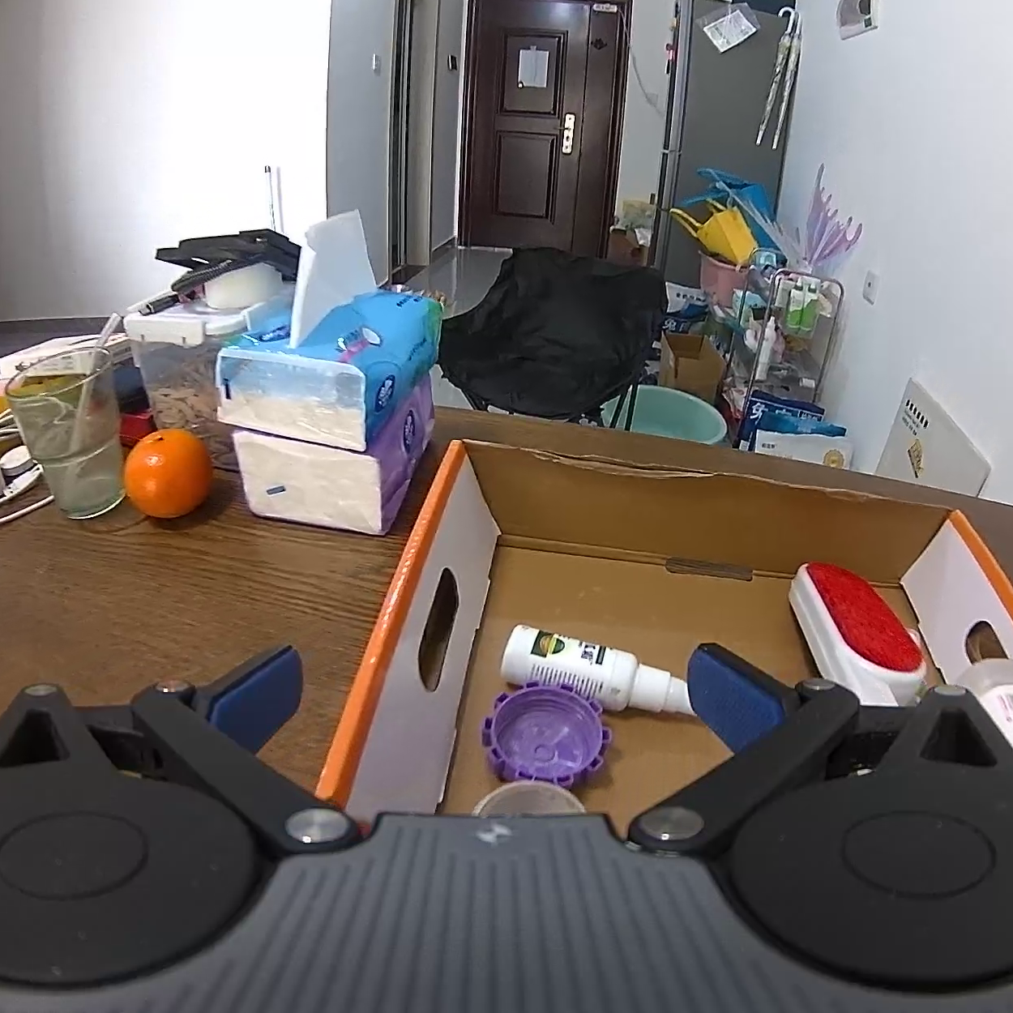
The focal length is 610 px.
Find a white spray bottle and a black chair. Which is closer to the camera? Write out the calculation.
White spray bottle: pixel (582, 667), depth: about 26.4 cm
Black chair: pixel (549, 341), depth: about 160.0 cm
Compare the depths: 26.4 < 160.0
Answer: white spray bottle
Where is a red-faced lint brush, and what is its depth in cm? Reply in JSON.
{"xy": [857, 633], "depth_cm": 24.5}
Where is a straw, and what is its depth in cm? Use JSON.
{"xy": [90, 381], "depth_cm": 33.5}
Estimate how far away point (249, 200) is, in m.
2.331
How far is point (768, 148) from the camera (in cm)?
224.9
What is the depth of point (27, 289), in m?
2.740
